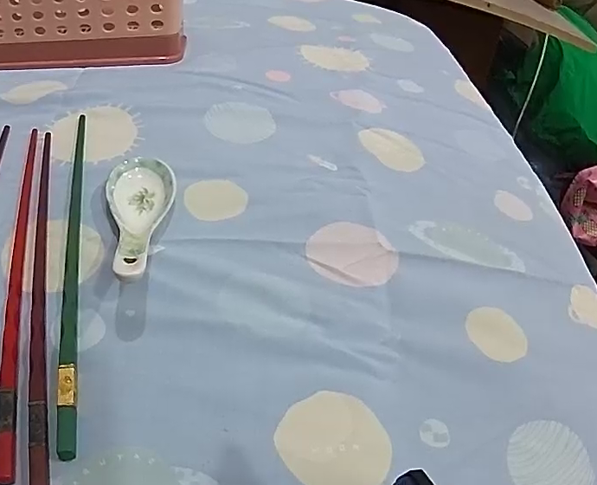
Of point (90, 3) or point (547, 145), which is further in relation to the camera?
point (547, 145)

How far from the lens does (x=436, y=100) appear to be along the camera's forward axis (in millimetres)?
441

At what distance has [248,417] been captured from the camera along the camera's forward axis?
202 millimetres

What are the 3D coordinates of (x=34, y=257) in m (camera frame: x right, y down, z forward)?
(-0.129, 0.005, 0.242)

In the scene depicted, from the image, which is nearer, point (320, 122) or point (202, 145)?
point (202, 145)

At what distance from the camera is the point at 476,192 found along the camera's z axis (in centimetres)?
34.8

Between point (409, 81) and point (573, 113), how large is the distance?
624 millimetres

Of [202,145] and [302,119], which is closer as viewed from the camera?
[202,145]

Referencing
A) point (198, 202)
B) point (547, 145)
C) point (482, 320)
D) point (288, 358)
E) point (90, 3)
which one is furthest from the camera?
point (547, 145)

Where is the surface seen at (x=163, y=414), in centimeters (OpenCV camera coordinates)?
(-5.2, 6.7, 19.6)

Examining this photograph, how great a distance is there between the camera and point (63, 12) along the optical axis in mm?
372

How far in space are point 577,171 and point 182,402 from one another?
1018mm

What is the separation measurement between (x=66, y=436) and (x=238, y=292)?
103mm

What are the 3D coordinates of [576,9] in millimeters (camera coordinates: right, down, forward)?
(743, -615, 1157)

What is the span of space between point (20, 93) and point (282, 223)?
0.23 m

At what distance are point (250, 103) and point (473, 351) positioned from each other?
22.8cm

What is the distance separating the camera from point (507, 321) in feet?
0.88

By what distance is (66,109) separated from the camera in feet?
1.13

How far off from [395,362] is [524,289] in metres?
0.11

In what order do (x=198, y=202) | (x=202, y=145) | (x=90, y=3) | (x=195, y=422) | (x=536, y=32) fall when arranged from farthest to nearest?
(x=536, y=32) > (x=90, y=3) > (x=202, y=145) > (x=198, y=202) > (x=195, y=422)

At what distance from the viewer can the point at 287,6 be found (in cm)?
56.6

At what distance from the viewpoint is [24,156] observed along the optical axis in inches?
11.86

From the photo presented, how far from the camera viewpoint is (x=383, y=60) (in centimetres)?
48.5
